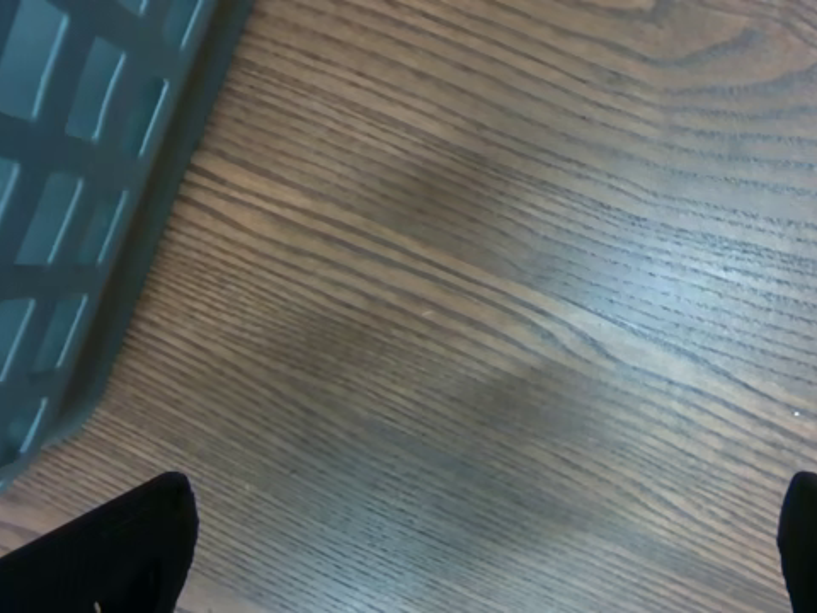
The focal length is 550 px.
Prompt: In the approach direction, what's the distance between the fingertips and the grey basket at (34, 188)?
(A) 65 mm
(B) 44 mm
Response: (A)

Prompt: teleop check: sideways distance from claw to the grey basket at (34, 188)?
(A) 111 mm left
(B) 111 mm right
Response: (A)

